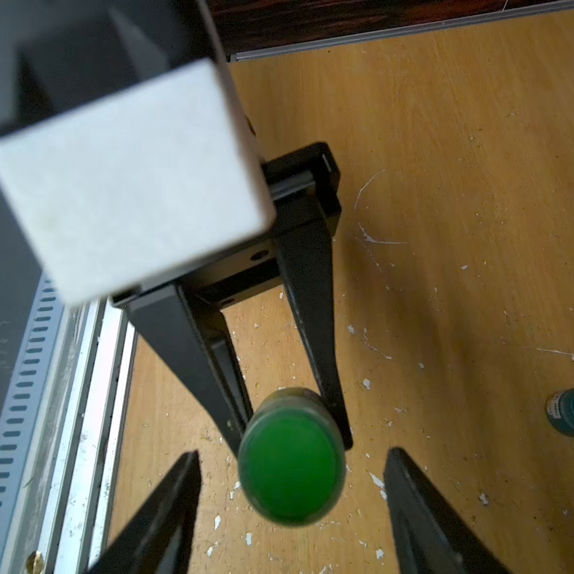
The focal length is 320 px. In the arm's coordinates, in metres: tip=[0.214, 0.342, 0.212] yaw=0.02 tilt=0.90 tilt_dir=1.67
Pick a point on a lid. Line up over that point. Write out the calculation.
Lid: pixel (291, 469)
Where the gripper would land: (285, 467)
Error right in the picture ≈ 0.002 m
Error up in the picture ≈ 0.000 m
Picture right, in the arm's axes = (cos(yaw), sin(yaw)) = (cos(0.02), sin(0.02)) = (1.000, 0.020)
Picture up, in the arm's axes = (-sin(yaw), cos(yaw)) = (-0.020, 1.000)
Move = error right * picture right + error up * picture up = 0.002 * (1.000, 0.020) + 0.000 * (-0.020, 1.000) = (0.002, 0.000) m
New position = tip + move = (0.214, 0.342) + (0.002, 0.000) = (0.216, 0.342) m
Distance to move = sqrt(0.002^2 + 0.000^2) = 0.002 m
Lined up already (within 0.02 m)? 0.002 < 0.02, so yes
